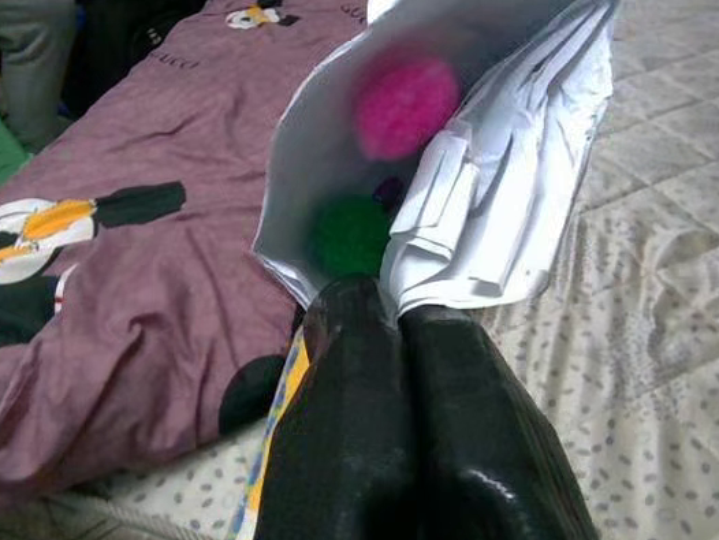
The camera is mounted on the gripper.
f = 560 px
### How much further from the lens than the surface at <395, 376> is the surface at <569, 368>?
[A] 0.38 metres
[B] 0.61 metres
A

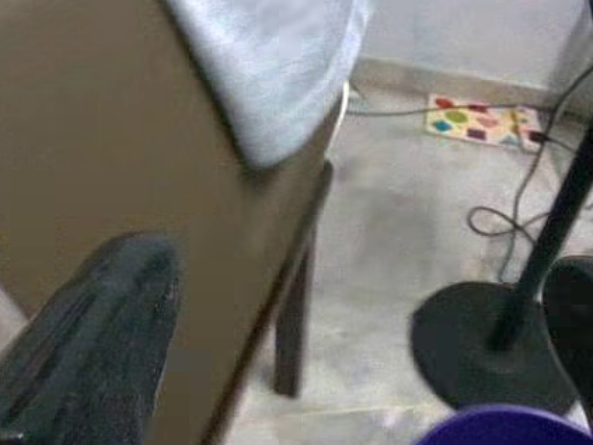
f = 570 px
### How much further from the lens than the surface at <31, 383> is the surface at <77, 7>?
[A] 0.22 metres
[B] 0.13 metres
B

